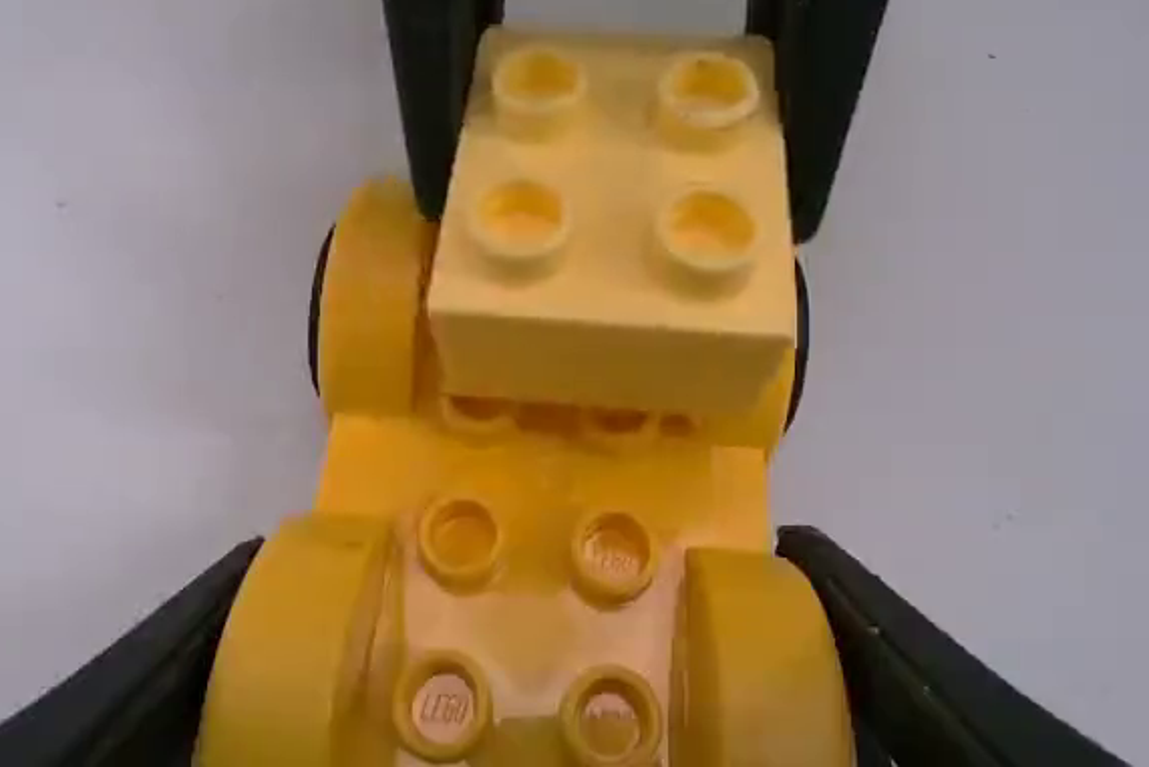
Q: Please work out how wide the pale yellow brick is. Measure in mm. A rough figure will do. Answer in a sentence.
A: Side to side, the width of the pale yellow brick is about 32 millimeters.
